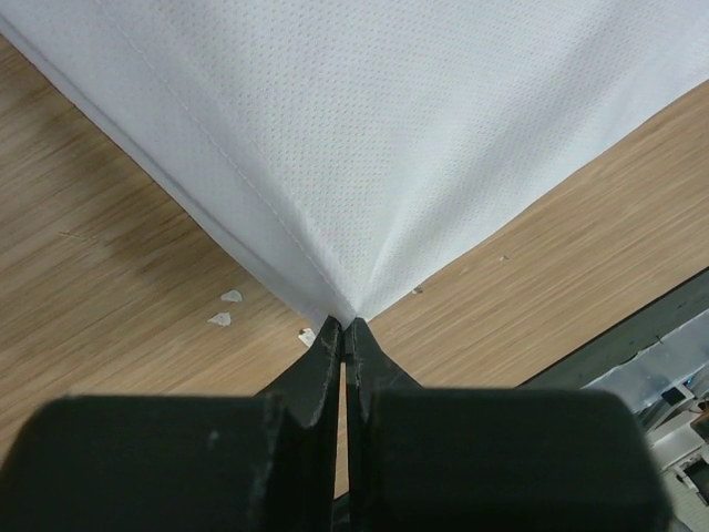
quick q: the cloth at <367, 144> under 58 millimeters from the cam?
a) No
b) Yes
a
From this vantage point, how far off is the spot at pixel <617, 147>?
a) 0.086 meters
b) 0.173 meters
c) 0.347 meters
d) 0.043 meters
b
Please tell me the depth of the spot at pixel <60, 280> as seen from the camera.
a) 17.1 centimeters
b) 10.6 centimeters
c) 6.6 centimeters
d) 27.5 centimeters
b
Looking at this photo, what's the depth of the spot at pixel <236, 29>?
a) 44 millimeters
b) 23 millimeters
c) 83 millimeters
c
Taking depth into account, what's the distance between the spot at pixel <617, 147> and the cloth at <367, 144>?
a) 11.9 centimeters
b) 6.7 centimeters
a
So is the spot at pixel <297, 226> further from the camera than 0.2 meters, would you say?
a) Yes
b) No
b
